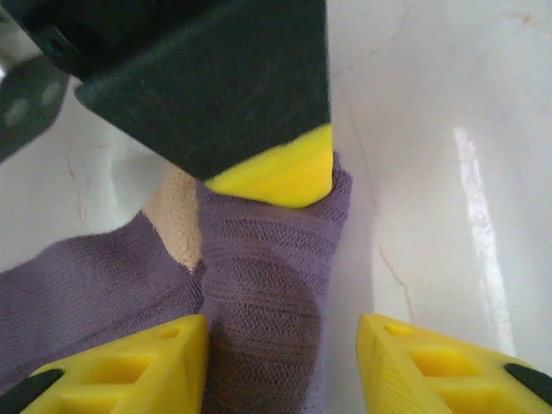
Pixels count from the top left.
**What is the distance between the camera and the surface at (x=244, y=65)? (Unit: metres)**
It's about 0.062 metres away.

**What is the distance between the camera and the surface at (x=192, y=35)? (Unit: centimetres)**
The surface at (x=192, y=35) sits about 5.6 centimetres away.

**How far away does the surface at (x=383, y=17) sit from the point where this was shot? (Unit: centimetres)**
That's 15.5 centimetres.

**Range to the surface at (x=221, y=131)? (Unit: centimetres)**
That's 7.3 centimetres.

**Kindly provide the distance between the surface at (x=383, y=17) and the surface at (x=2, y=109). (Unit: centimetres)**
Somewhere around 15.4 centimetres.

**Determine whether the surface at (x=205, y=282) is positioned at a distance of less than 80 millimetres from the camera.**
no

